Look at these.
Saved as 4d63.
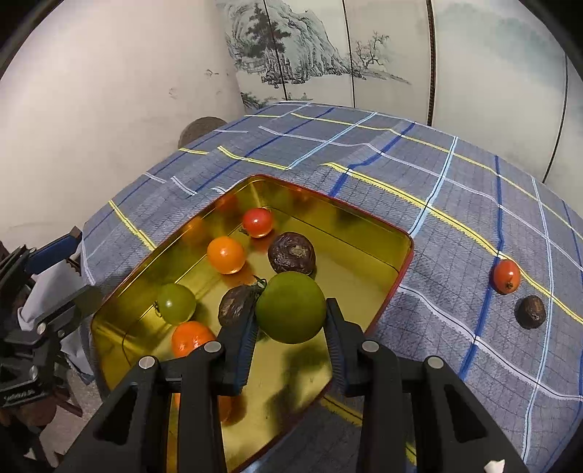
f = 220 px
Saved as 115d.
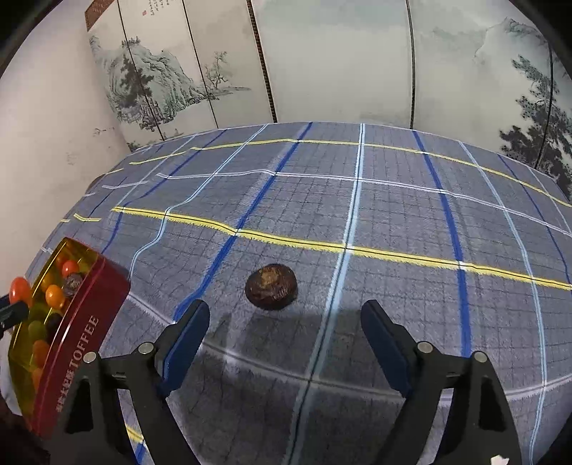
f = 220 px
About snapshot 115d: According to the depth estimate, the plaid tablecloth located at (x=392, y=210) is 0.199 meters from the camera.
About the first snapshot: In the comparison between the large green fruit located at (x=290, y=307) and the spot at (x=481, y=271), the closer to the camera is the large green fruit located at (x=290, y=307).
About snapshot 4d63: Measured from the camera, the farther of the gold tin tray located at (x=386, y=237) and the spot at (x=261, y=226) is the spot at (x=261, y=226).
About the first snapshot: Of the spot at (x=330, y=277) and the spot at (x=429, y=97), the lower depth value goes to the spot at (x=330, y=277).
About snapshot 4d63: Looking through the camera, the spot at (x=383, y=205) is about 0.231 meters away.
